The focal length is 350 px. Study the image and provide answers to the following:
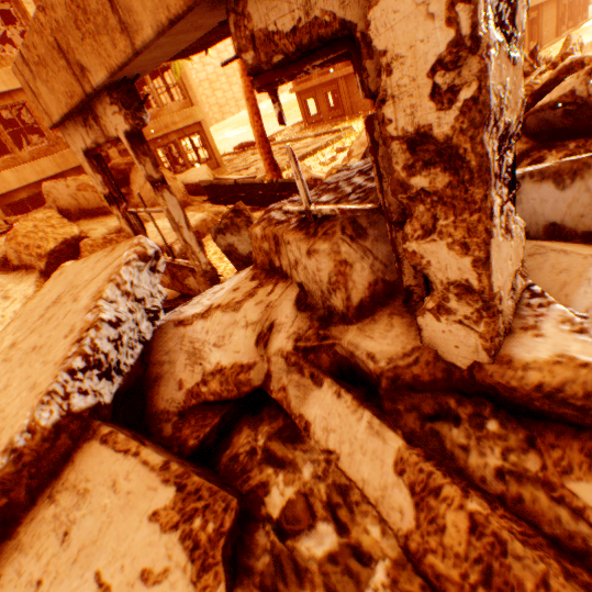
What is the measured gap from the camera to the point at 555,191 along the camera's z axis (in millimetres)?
3001

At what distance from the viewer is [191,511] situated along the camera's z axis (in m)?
2.02

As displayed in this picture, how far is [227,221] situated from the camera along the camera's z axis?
14.4 ft

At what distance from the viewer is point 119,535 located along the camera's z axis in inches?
80.7

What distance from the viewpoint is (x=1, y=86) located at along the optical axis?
13282 millimetres

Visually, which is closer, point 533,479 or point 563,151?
point 533,479

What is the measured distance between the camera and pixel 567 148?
445 centimetres

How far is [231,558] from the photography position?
1877 mm

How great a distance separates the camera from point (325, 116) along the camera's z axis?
2915cm

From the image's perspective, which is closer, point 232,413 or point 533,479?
point 533,479

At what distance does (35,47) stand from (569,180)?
16.5 ft

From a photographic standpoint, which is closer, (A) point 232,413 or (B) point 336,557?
(B) point 336,557

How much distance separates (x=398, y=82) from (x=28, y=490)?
306 centimetres

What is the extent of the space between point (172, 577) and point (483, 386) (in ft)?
6.30

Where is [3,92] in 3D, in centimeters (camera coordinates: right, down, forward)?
(-1063, -742, 1336)

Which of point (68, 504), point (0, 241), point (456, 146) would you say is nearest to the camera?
point (456, 146)

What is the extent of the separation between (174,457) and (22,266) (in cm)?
1005

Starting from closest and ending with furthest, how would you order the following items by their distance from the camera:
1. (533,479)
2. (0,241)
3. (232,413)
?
(533,479)
(232,413)
(0,241)

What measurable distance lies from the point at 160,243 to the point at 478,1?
9246 mm

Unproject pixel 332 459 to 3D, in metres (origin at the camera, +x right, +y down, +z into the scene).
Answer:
(0.22, 0.97, 2.07)

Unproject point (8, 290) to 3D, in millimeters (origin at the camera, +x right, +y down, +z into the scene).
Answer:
(-7396, -138, 9388)

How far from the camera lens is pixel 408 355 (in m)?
1.99

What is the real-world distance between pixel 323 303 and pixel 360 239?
1.65 feet
